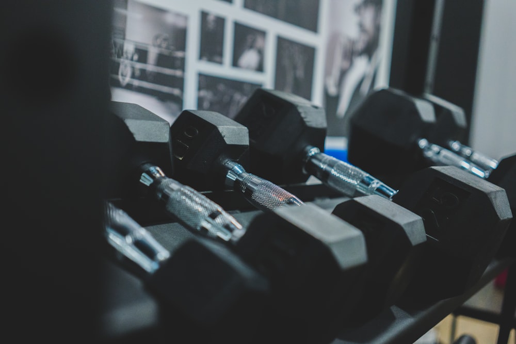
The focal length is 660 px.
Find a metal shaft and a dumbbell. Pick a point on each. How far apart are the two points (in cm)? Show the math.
Metal shaft: pixel (191, 206), depth ≈ 56.9 cm
Dumbbell: pixel (417, 195), depth ≈ 62.1 cm
Gap across the image ≈ 20.6 cm
Depth gap = 62.1 - 56.9 = 5.2 cm
Distance = √(gap across the image² + depth gap²) = √(20.6² + 5.2²) = 21.2 cm
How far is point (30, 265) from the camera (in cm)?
41.4
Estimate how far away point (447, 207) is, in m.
0.604
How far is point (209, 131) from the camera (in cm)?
63.9
